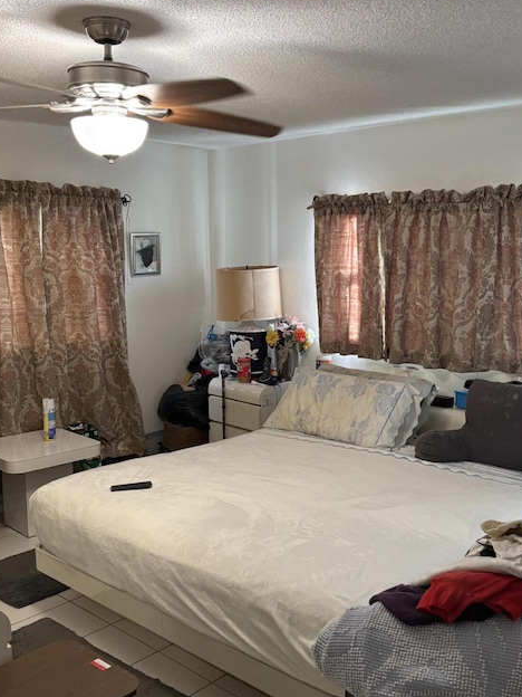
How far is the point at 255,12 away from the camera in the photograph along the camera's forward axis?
2411mm

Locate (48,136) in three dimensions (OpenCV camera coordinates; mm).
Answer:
(-1380, -1374, 4833)

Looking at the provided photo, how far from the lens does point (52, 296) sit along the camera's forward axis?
4.90 metres

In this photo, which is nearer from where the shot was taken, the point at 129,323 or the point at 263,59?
the point at 263,59

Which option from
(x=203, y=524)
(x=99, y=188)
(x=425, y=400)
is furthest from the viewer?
(x=99, y=188)

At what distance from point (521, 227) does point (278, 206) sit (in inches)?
75.7

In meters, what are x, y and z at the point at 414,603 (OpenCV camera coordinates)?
(0.43, 0.71, 2.01)

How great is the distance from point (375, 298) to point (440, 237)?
59 cm

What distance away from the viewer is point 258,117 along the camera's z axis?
430 centimetres

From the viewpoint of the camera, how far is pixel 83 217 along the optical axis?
4.99 meters

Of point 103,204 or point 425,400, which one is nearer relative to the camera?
point 425,400

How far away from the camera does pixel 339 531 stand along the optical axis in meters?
2.86

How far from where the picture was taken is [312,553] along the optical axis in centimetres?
265

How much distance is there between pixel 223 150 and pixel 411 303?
210 centimetres

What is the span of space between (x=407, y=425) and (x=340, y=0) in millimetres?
2458

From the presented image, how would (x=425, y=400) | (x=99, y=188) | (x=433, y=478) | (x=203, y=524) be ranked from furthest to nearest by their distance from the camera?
(x=99, y=188)
(x=425, y=400)
(x=433, y=478)
(x=203, y=524)

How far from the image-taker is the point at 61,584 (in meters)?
3.71

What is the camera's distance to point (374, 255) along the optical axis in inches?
184

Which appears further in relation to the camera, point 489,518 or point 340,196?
point 340,196

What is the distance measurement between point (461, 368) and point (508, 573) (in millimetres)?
2500

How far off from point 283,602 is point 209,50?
6.82 ft

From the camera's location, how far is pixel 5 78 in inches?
124

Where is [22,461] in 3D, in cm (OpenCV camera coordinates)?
(-133, 63, 412)
